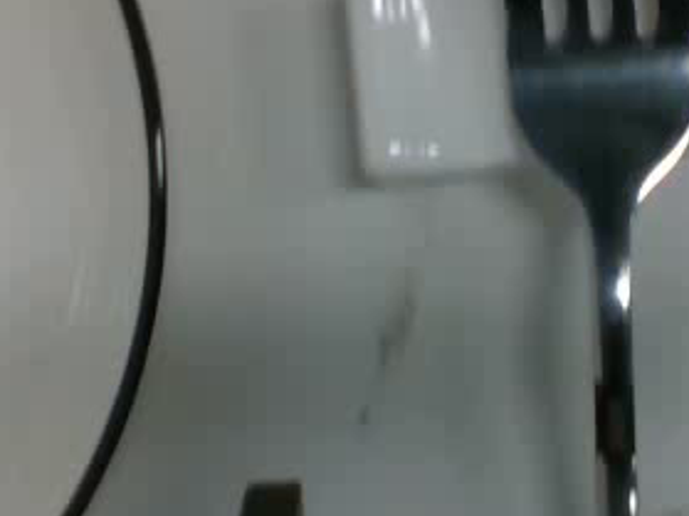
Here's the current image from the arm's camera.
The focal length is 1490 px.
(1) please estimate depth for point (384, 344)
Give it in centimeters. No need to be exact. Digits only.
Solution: 23
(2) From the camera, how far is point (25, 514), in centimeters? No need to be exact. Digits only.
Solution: 24
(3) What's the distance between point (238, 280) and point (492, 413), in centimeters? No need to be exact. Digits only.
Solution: 5
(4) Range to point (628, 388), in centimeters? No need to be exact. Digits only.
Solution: 22
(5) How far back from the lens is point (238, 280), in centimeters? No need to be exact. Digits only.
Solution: 24
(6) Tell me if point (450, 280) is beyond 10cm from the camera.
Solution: Yes
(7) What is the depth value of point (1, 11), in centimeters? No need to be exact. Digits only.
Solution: 24
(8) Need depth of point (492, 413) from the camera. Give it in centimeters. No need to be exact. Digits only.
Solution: 23
